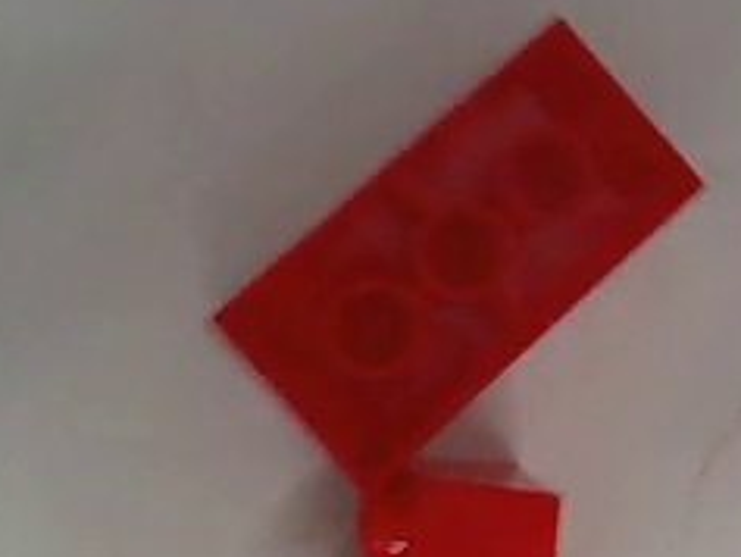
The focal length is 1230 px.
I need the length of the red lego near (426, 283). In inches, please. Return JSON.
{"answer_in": 2.5}
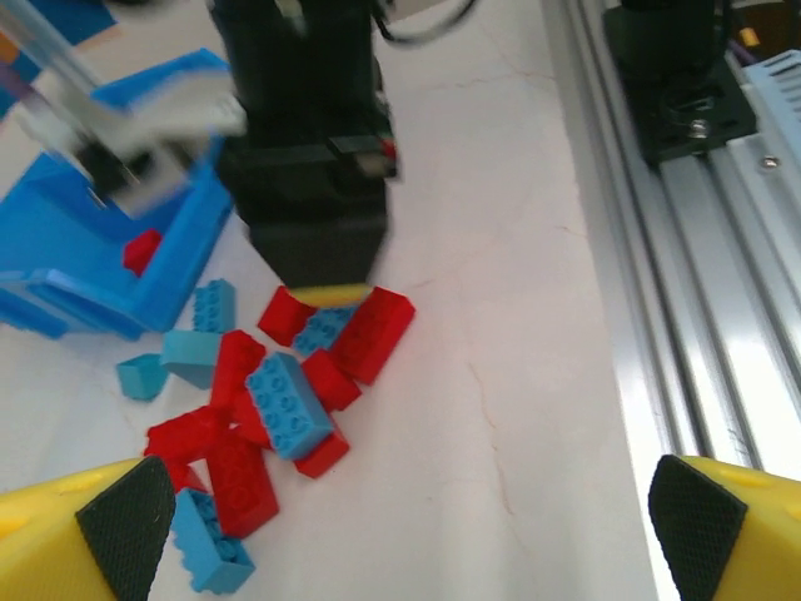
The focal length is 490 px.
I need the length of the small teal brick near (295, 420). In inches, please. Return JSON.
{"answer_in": 2.6}
